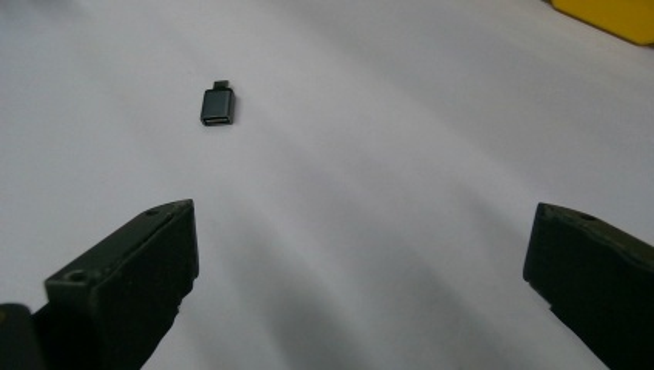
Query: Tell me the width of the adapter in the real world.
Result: approx. 0.6 in
